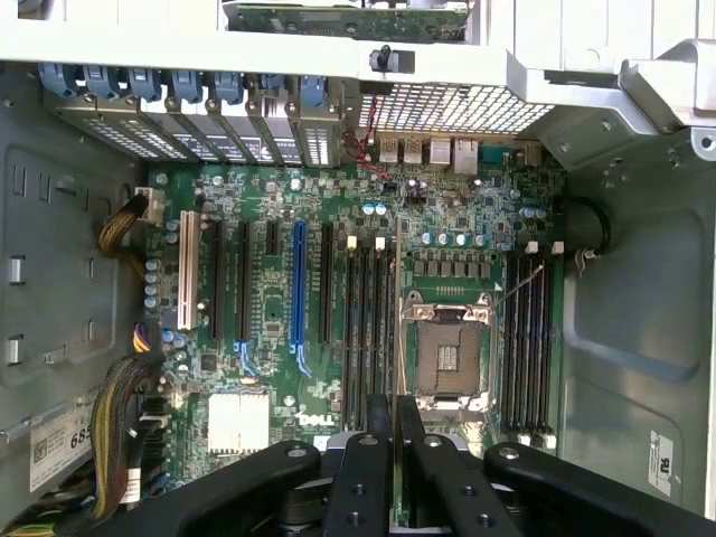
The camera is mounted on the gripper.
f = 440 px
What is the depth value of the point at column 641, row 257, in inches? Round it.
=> About 10 in
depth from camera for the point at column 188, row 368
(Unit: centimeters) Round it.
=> About 33 cm
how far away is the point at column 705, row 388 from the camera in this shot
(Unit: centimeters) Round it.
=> About 21 cm
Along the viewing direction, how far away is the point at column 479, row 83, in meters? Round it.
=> About 0.19 m
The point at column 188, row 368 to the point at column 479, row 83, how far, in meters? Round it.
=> About 0.28 m
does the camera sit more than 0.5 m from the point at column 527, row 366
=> No
